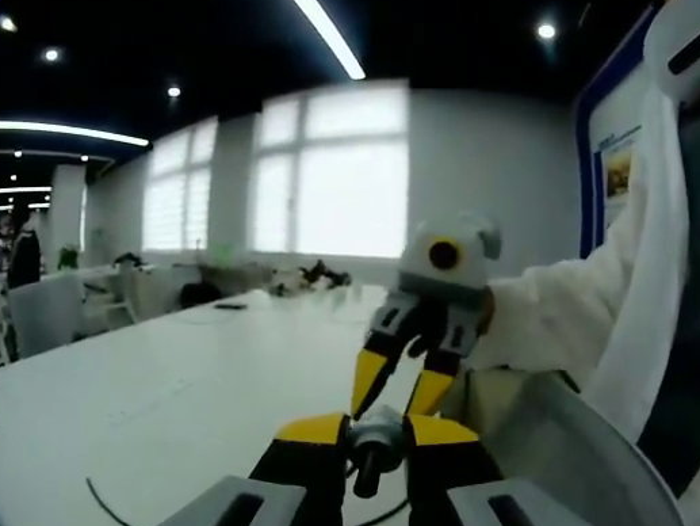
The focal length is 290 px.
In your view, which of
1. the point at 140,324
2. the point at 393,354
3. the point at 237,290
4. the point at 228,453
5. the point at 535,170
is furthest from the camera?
the point at 237,290

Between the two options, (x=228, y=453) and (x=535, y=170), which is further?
(x=535, y=170)

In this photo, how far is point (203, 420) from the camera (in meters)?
0.451

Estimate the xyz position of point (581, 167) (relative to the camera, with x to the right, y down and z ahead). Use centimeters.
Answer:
(194.4, -88.0, 176.6)

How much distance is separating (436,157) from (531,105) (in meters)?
1.103

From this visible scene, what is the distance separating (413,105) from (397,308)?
260.5 centimetres

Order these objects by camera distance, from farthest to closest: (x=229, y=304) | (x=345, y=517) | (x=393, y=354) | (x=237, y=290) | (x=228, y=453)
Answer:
1. (x=237, y=290)
2. (x=229, y=304)
3. (x=228, y=453)
4. (x=345, y=517)
5. (x=393, y=354)

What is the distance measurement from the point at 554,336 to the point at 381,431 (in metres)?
0.294

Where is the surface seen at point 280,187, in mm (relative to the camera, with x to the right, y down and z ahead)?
(-697, -758, 2765)

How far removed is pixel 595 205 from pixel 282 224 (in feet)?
9.285

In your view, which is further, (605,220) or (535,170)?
(535,170)

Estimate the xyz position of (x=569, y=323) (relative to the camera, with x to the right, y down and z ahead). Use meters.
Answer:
(0.257, 0.067, 0.260)

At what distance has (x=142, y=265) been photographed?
2.918m

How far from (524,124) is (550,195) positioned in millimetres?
691

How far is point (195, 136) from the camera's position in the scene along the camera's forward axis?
10.105 feet

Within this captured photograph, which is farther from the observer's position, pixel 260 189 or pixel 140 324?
pixel 260 189

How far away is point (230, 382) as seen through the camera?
24.40 inches

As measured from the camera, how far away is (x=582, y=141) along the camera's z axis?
1703 mm

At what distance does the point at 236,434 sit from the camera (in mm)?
427

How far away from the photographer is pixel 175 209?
3.231 meters

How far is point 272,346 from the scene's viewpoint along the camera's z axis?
0.885 metres

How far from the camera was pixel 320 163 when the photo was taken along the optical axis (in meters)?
2.626

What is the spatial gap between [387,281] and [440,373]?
93.40 inches
